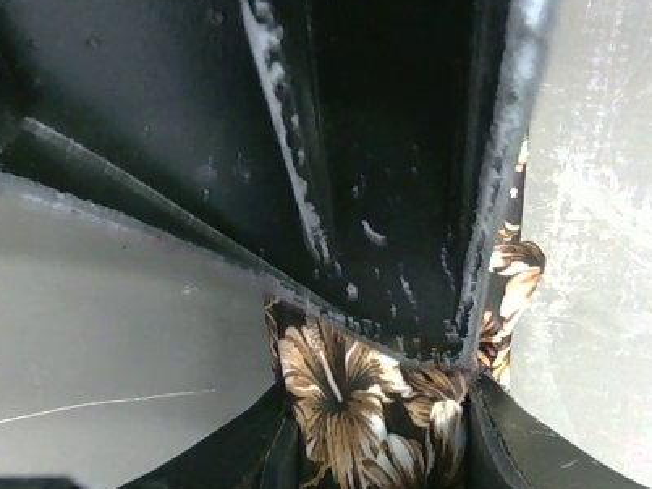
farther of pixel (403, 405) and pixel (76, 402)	pixel (76, 402)
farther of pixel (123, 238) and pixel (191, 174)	pixel (123, 238)
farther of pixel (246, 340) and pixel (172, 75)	pixel (246, 340)
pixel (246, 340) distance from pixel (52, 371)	4.8 cm
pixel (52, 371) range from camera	15.6 cm
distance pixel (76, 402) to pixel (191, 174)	10.1 cm
